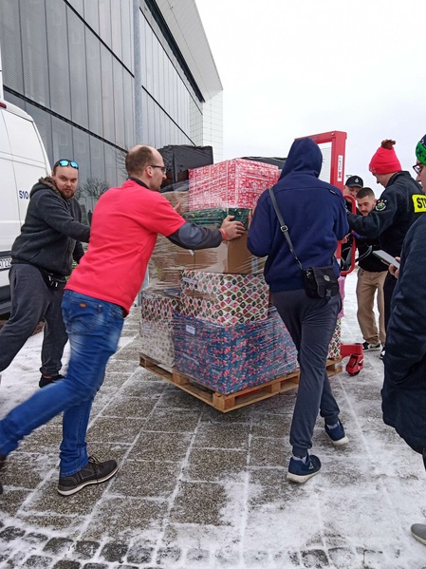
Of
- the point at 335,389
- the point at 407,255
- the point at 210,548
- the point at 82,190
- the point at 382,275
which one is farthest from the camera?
the point at 82,190

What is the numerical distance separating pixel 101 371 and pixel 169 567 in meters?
1.09

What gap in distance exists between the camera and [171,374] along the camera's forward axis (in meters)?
4.14

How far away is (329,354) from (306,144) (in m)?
2.25

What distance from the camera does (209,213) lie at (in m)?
3.54

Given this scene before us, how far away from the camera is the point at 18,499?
2.67 m

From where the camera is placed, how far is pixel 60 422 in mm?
3722

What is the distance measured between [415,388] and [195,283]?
2.17 metres

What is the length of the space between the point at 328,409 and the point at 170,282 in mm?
1882

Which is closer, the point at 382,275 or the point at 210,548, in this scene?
the point at 210,548

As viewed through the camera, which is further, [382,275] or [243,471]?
[382,275]

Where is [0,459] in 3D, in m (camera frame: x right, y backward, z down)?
(-1.12, -2.28, 0.92)

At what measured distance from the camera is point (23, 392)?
432 cm

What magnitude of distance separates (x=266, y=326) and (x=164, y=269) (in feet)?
4.04

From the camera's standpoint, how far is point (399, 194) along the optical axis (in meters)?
4.30

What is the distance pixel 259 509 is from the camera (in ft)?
8.28

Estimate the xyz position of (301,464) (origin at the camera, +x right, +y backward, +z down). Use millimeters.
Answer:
(578, -2792, 1174)

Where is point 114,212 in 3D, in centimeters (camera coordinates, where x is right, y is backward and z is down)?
(-60, -262, -44)

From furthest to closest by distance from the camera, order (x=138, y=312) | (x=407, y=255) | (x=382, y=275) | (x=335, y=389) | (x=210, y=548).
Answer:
(x=138, y=312), (x=382, y=275), (x=335, y=389), (x=210, y=548), (x=407, y=255)

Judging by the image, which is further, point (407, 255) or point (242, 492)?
point (242, 492)

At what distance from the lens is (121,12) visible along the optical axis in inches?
642

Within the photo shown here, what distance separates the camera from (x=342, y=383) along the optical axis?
4.59 meters

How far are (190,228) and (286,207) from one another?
2.14ft
